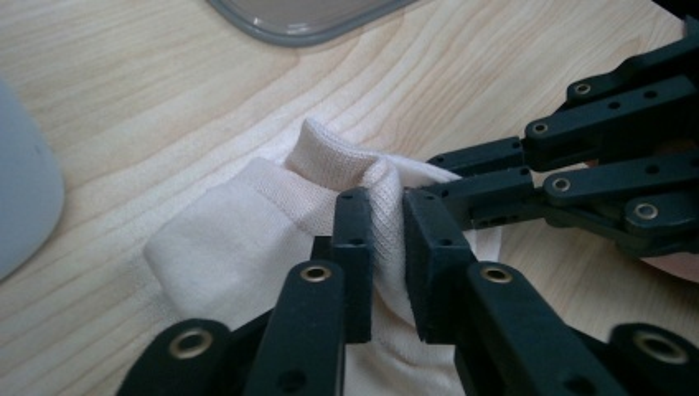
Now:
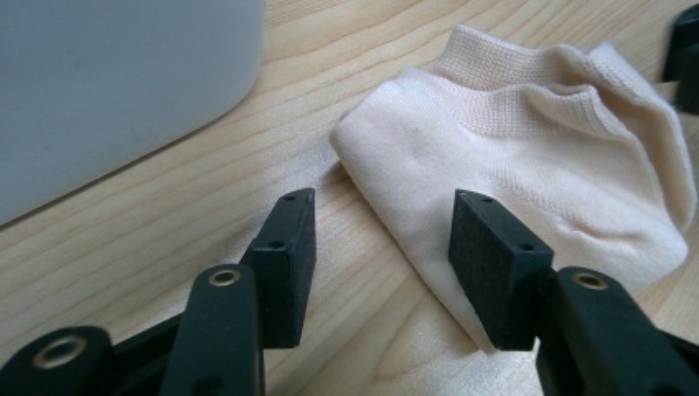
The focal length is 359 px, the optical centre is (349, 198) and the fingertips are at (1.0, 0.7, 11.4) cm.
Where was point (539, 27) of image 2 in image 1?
[408, 91]
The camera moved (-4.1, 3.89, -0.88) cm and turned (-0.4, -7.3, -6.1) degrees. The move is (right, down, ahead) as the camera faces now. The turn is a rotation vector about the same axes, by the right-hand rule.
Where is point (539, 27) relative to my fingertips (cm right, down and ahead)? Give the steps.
In image 1: (408, 91)
Lens distortion: small
Without the rotation = (408, 91) rotated by (0.4, 7.3, 6.1) degrees = (468, 94)
Shift in x = 468 - 539 = -71 px
Pixels from centre = 468 - 349 = 119 px
Depth = (focal length · move right - pixels from centre · move ahead) / shift = (359 · (-4.1) - 119 · (-0.88)) / (-71) = (-1471.9 - (-104.72)) / (-71) = -1367.18 / (-71) = 19.3 cm
Right of the camera ≈ 10.4 cm
Down from the camera ≈ -9.3 cm
Offset = (right, down, depth) - fingertips = (10.4, -9.3, 19.3) - (1.0, 0.7, 11.4) = (9.4, -10.0, 7.9) cm
Between the fingers? no
